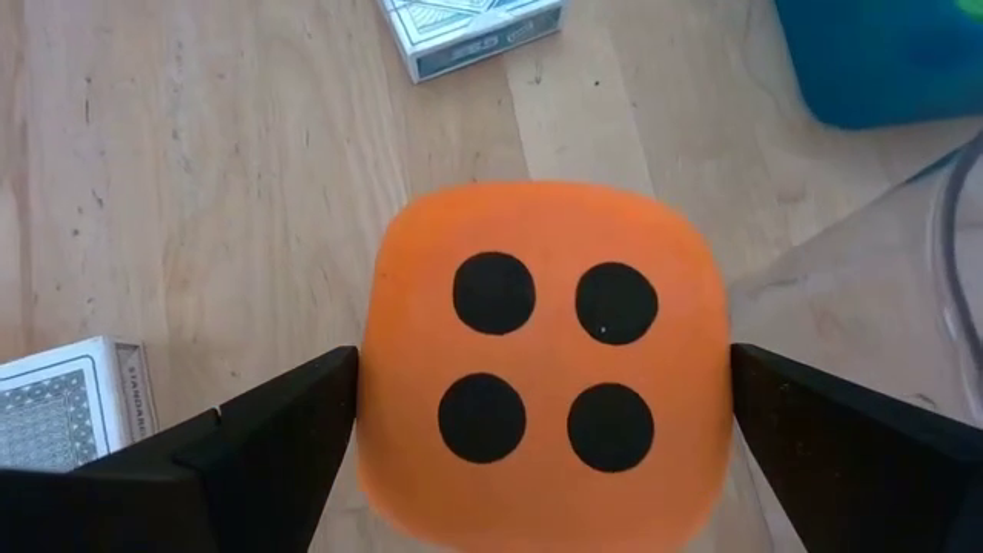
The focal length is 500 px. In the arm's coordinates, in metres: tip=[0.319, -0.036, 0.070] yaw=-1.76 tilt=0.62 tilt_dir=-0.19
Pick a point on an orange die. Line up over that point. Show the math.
Orange die: at (541, 361)
Spot straight below the gripper: (541, 363)
Offset right in the picture ≈ -0.001 m
Offset up in the picture ≈ 0.000 m
Picture right, in the arm's axes = (cos(yaw), sin(yaw)) = (cos(-1.76), sin(-1.76)) = (-0.188, -0.982)
Picture up, in the arm's axes = (-sin(yaw), cos(yaw)) = (0.982, -0.188)
Move = offset right * picture right + offset up * picture up = -0.001 * (-0.188, -0.982) + 0.000 * (0.982, -0.188) = (0.000, 0.001) m
Goal = tip + move = (0.319, -0.036) + (0.000, 0.001) = (0.319, -0.035) m
Length of the move = sqrt(0.000^2 + 0.001^2) = 0.001 m
Lined up before the move (within 0.02 m)? 0.001 < 0.02, so yes
